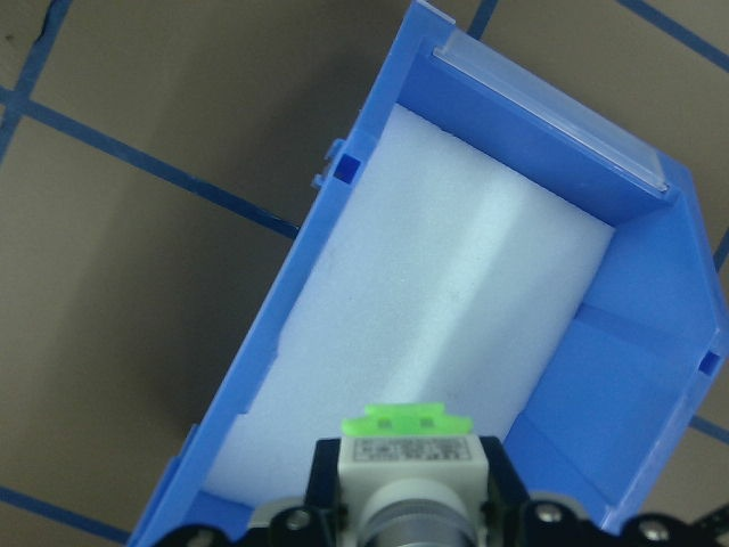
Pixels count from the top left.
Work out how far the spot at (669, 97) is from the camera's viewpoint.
~0.371 meters

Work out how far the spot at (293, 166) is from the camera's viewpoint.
~0.344 meters

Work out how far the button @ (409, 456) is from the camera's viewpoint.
~0.139 meters

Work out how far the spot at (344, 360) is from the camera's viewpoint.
~0.343 meters

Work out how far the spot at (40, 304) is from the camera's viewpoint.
~0.335 meters

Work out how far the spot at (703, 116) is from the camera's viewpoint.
~0.376 meters

